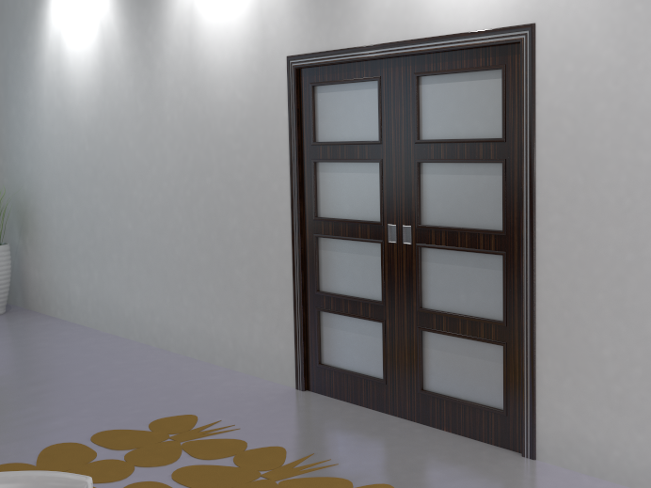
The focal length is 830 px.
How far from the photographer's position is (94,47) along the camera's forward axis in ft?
22.2

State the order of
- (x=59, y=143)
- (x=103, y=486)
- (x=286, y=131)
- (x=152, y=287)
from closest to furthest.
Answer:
(x=103, y=486) → (x=286, y=131) → (x=152, y=287) → (x=59, y=143)

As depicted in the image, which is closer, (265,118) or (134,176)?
(265,118)

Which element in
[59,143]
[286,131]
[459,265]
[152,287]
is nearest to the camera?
[459,265]

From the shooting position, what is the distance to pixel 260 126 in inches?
208

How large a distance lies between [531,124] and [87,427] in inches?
114

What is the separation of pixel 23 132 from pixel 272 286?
3756 mm

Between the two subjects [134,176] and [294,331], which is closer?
[294,331]

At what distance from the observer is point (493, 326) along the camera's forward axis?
4119 millimetres

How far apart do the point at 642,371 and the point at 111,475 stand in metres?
2.46

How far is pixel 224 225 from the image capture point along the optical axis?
18.6 ft

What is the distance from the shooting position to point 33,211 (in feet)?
25.9

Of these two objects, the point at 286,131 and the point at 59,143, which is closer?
the point at 286,131

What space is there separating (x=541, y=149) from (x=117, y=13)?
155 inches

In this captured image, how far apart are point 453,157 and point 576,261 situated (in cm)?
85

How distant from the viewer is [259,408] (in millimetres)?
4916

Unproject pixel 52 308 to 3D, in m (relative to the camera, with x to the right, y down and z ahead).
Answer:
(-2.49, 0.59, 7.78)

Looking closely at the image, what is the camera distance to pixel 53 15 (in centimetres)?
723

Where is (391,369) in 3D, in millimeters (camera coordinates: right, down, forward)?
(372, 703, 4671)

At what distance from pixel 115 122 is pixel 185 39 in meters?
1.17

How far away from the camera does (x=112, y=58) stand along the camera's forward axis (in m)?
6.56

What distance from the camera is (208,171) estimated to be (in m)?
5.76

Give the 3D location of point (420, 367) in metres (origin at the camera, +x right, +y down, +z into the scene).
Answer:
(0.52, 0.67, 4.51)
